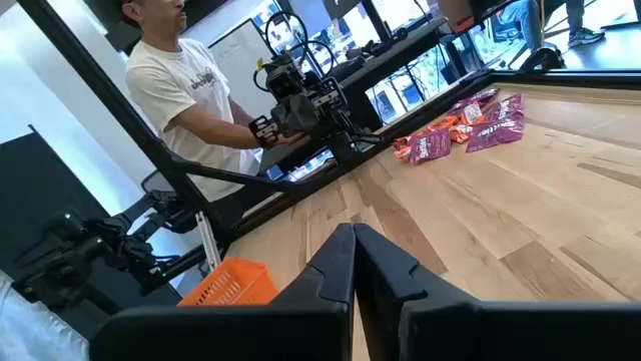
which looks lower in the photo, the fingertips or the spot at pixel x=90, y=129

the fingertips

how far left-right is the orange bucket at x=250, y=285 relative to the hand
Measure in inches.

left by 4.4

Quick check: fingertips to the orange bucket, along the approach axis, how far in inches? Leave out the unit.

10.0

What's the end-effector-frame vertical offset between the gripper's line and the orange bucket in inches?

down by 8.6

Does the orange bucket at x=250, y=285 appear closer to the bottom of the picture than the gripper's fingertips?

yes

